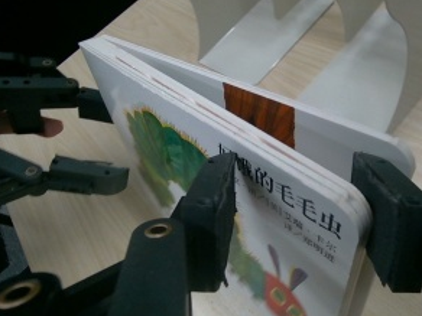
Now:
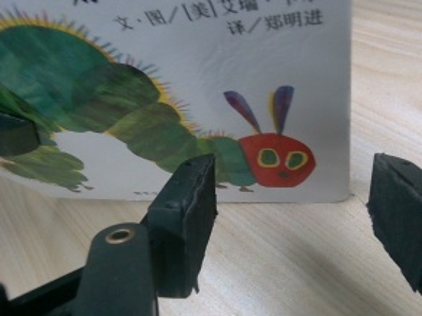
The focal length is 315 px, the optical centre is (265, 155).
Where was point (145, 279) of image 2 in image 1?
on the gripper
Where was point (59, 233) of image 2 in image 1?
hidden
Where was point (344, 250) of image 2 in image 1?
out of view
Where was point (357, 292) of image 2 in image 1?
out of view
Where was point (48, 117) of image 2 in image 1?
moved
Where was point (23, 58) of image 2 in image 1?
moved
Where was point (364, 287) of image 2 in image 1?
out of view
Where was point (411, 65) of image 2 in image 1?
out of view
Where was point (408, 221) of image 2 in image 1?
on the gripper
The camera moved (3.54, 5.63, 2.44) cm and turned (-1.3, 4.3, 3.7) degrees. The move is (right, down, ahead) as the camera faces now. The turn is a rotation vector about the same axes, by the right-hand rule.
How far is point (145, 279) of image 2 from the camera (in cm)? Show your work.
Match in image 1: it moves with the camera, so can't triangulate
Estimated depth ~ 5.3 cm
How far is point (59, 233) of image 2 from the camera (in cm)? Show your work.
Match in image 1: hidden, so can't triangulate
Estimated depth ~ 18.6 cm
